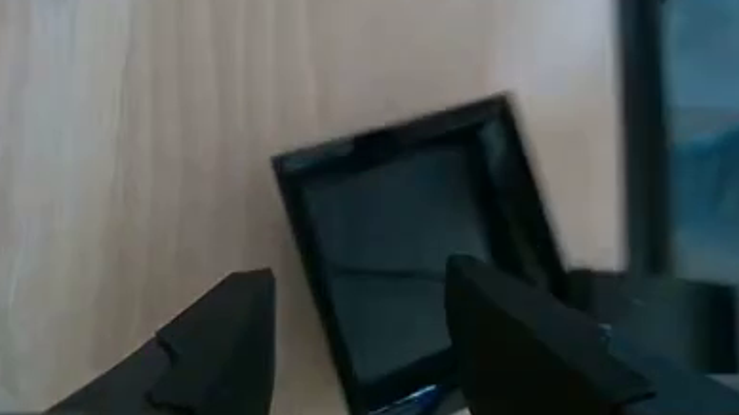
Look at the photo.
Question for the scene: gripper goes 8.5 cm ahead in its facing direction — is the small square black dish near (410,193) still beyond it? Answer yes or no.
no
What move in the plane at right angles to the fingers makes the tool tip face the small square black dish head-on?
1.6 cm right and 0.1 cm up
